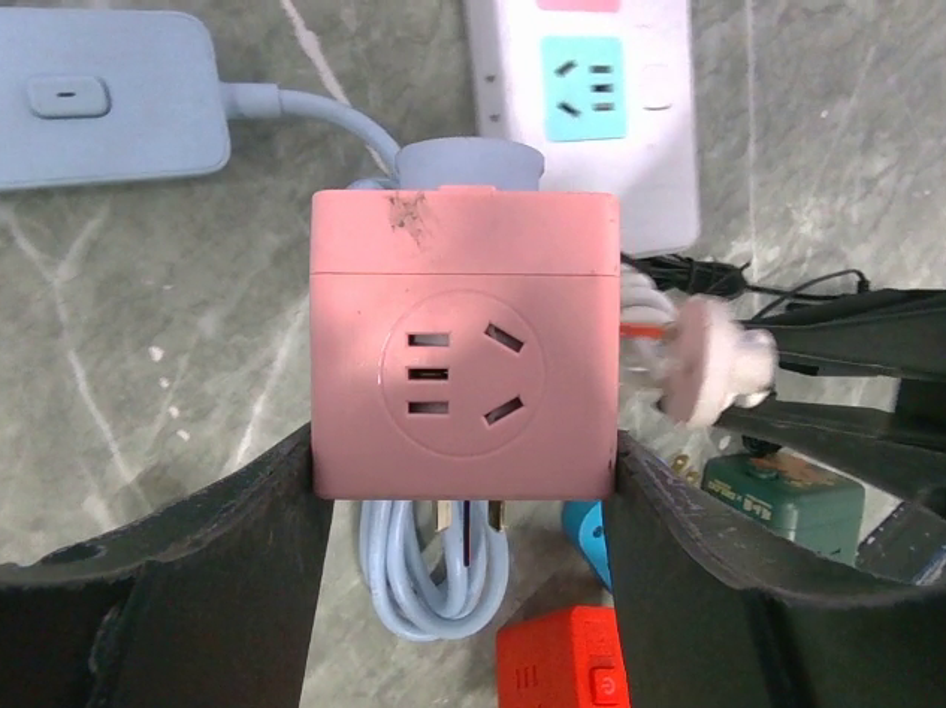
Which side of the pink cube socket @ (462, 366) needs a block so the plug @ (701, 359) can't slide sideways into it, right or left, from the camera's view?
Right.
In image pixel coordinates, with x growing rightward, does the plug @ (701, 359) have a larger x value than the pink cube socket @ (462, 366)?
Yes.
